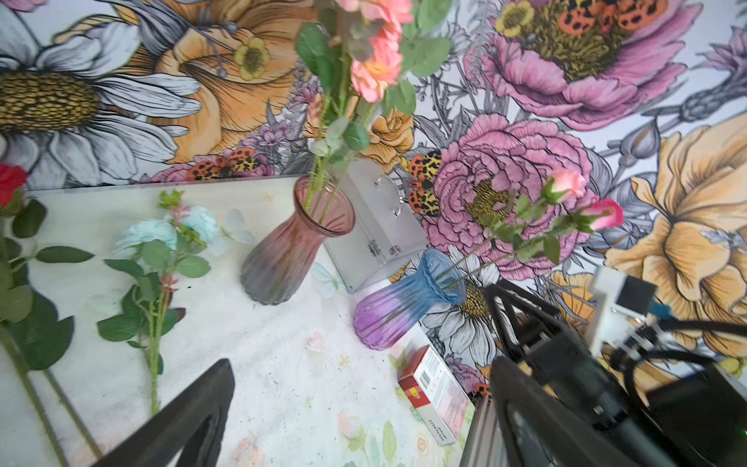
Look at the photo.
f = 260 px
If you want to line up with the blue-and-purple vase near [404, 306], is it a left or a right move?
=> right
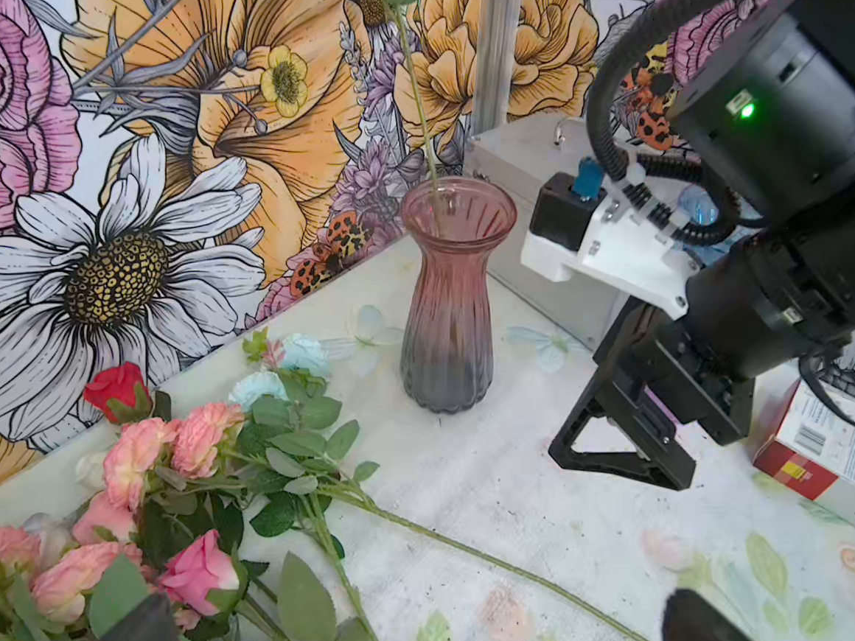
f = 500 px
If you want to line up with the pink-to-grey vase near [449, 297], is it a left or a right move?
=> right
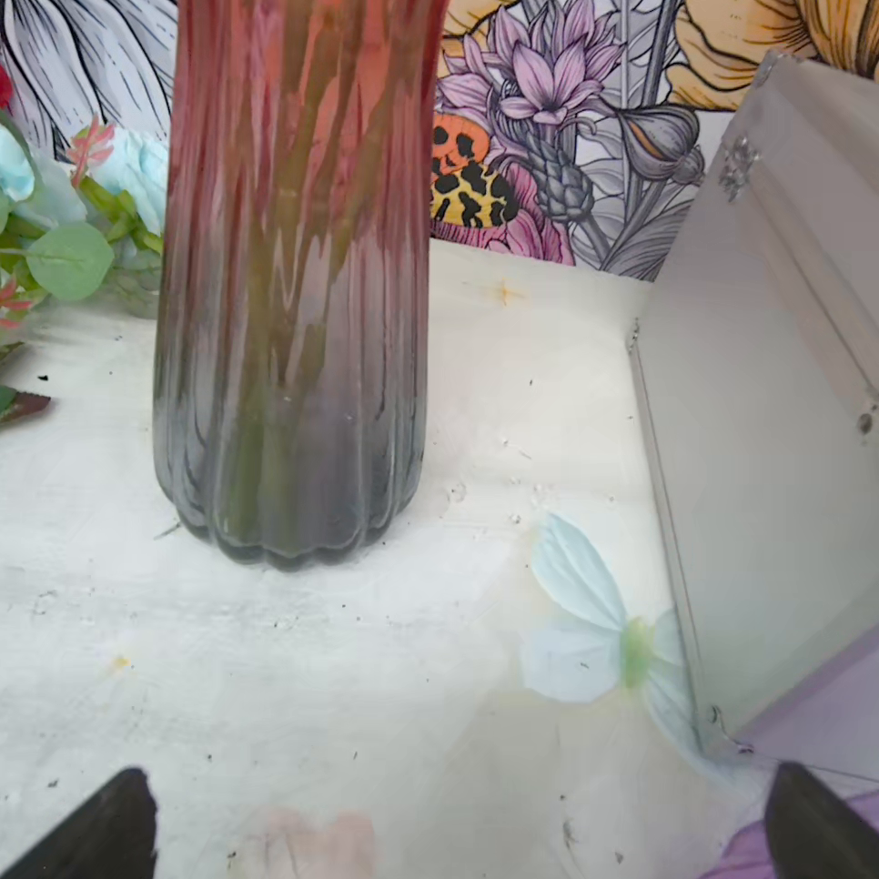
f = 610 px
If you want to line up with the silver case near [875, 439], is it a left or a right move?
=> right
